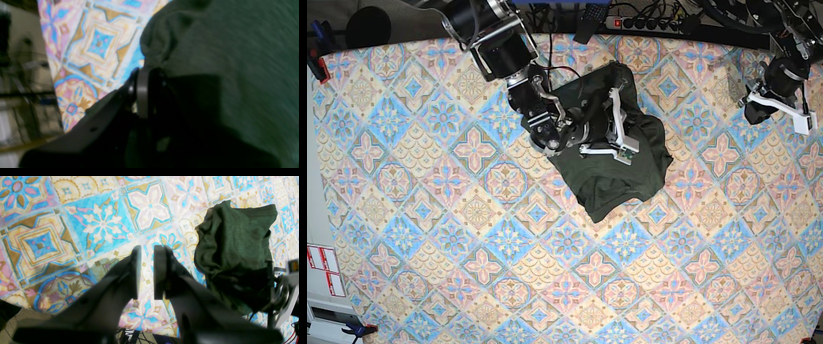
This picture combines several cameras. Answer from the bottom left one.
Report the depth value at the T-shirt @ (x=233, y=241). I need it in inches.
10.9 in

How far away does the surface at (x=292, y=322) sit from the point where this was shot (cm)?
40.3 cm

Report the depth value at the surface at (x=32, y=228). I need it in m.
0.177 m

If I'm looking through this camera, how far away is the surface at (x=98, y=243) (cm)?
20.4 cm

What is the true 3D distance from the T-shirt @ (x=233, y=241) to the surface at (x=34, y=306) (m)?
0.376 m

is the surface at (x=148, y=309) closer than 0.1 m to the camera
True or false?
false

